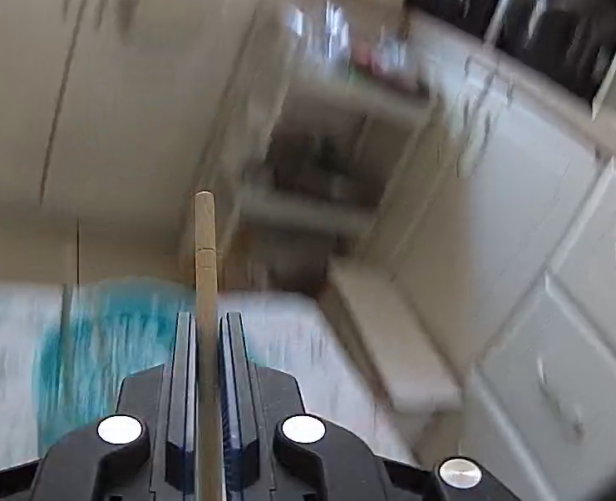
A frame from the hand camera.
How far back is the surface at <380, 27> relative to the surface at <548, 473>, as seen by the camera? No need to be exact. Reply in plain English.

425 mm.

From the surface at <110, 249>, how far is the surface at <62, 125>? No need to be exact. Reply in plain English.

Around 340 mm, point to point.

How far away does the surface at <334, 243> sit from the point where this was shot? No need to be exact. Reply in plain English.

About 1277 mm from the camera.

Where along the depth axis is the surface at <110, 249>, counting from the camera? No need to be exact. Reply in plain English.

I'd say 1205 mm.

The surface at <219, 100> — depth? No need to be exact. Reply in plain English.

The depth is 1116 mm.

How much is the distance from the surface at <334, 243> to the surface at <109, 123>? No need to be exact. Reply in plain English.

That's roughly 613 mm.

